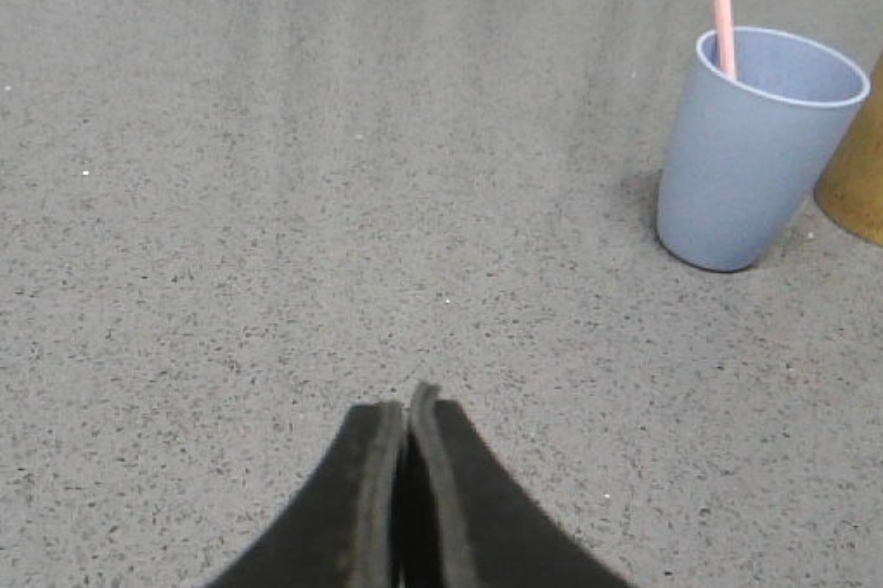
the blue cup distance from lens = 377mm
longest extent of the blue cup = 120mm
